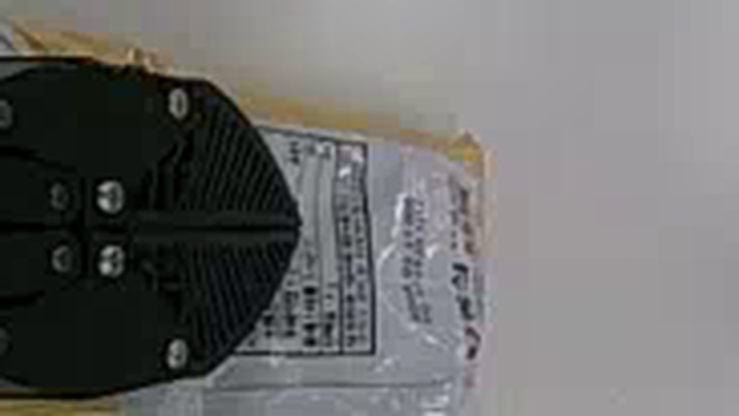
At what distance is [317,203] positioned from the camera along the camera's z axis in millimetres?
269

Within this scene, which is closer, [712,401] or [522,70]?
[522,70]

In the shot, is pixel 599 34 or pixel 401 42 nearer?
pixel 401 42

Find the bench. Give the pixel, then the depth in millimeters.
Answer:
[660, 147], 391 millimeters

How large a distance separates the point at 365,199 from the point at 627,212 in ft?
0.482

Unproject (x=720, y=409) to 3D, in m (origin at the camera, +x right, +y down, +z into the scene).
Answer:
(0.168, 0.098, 0.397)

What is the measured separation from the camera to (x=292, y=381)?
0.259 meters

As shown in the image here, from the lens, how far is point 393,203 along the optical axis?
11.10 inches

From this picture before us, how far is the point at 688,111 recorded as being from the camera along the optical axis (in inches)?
16.06

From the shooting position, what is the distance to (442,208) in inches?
11.50

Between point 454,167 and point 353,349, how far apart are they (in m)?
0.072

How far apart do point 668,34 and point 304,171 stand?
0.733 ft

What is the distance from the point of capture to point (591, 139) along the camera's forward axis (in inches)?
14.22

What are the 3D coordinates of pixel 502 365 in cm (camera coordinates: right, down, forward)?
(4.9, 5.8, 31.7)

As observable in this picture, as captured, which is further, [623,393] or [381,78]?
[623,393]

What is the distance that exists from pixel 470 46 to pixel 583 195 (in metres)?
0.080

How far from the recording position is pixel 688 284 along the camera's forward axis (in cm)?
39.2

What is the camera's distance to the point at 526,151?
336 millimetres
